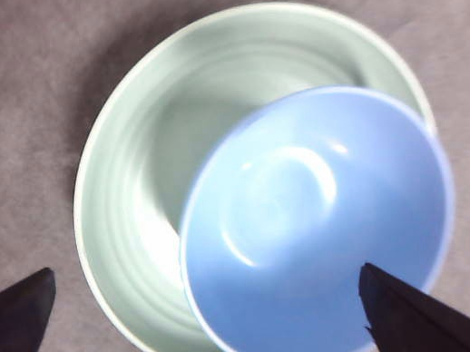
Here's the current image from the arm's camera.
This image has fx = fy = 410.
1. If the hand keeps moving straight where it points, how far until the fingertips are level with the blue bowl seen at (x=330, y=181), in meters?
Still 0.117 meters.
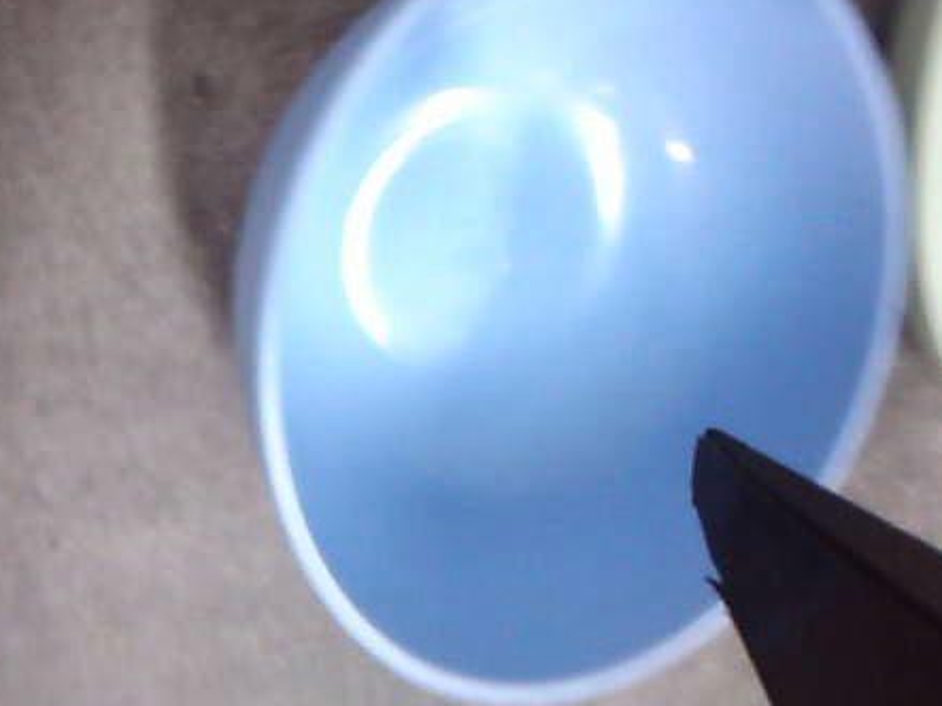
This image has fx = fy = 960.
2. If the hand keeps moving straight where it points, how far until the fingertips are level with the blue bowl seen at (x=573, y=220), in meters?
Still 0.101 meters.
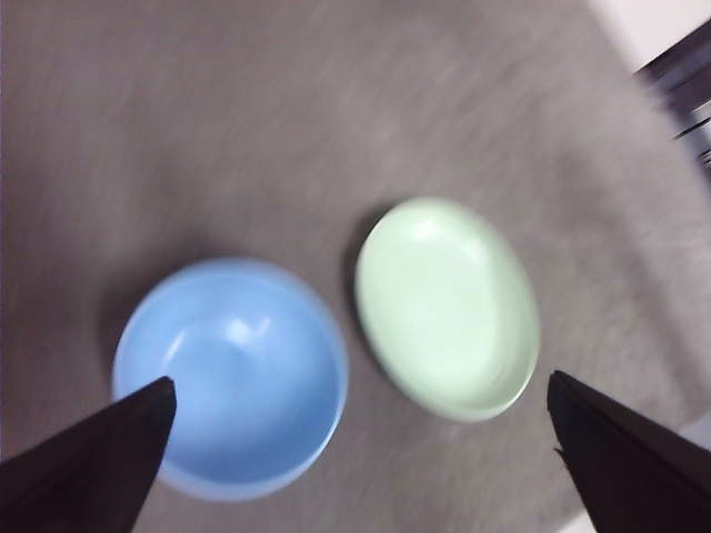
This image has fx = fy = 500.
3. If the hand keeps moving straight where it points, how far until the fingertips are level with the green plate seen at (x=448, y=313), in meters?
Still 0.317 meters.
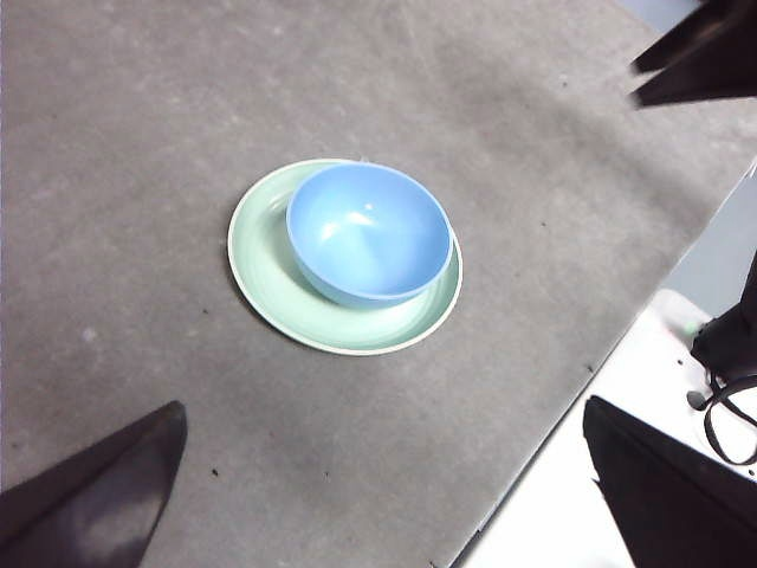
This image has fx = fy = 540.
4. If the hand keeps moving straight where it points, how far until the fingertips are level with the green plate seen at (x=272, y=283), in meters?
Still 0.302 meters.
